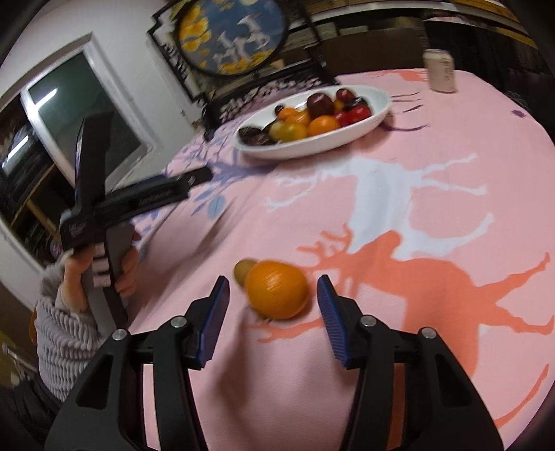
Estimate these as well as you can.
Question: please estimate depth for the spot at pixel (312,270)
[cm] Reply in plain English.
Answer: 15.3 centimetres from the camera.

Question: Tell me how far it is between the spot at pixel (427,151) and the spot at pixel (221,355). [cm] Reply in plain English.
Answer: Roughly 27.2 centimetres.

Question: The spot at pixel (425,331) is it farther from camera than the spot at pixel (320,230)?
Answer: no

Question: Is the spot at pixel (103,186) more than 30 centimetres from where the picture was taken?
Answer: no

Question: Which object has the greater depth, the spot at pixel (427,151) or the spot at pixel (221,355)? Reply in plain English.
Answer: The spot at pixel (427,151) sits farther back.

